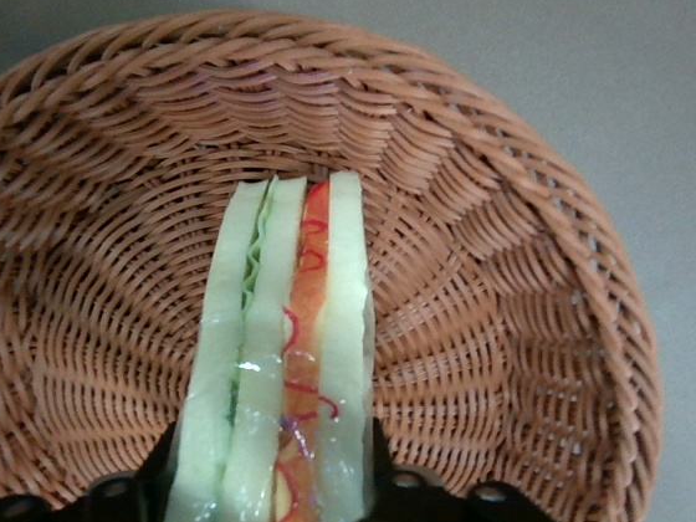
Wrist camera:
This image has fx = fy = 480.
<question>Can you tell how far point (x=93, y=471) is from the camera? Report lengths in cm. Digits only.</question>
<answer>22.1</answer>
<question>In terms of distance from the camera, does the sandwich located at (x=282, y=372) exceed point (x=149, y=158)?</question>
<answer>Nope.</answer>
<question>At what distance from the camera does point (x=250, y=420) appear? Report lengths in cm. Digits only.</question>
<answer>12.2</answer>
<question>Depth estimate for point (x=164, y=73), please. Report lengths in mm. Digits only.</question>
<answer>150</answer>
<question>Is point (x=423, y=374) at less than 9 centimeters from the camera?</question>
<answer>Nope.</answer>
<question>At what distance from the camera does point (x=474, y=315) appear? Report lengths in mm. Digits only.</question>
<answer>200</answer>
